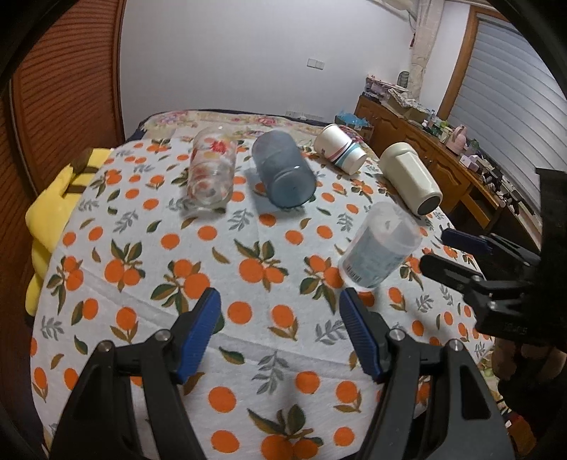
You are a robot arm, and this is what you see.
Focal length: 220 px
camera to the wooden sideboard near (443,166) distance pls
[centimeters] 115.7 cm.
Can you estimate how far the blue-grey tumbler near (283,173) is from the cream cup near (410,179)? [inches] 9.8 in.
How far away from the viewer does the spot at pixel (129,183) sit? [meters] 0.245 m.
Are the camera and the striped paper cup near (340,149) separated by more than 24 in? Nope.
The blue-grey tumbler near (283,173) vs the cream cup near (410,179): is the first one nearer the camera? Yep.
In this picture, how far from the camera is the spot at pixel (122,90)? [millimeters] 1287 mm.
